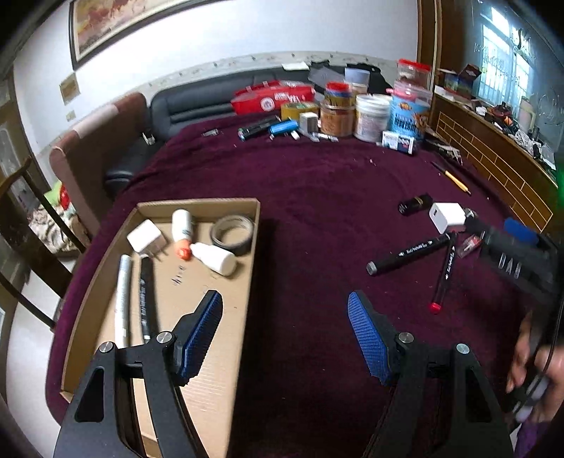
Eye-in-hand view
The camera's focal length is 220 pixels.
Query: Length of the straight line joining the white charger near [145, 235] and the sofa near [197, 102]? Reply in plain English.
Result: Straight-line distance, the white charger near [145, 235] to the sofa near [197, 102]: 137.6 cm.
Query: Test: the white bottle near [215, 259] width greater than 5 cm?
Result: no
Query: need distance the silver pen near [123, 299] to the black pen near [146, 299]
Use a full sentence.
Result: The estimated distance from the black pen near [146, 299] to the silver pen near [123, 299] is 4.0 cm.
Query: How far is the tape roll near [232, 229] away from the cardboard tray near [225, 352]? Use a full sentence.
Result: The estimated distance from the cardboard tray near [225, 352] to the tape roll near [232, 229] is 15.8 cm.
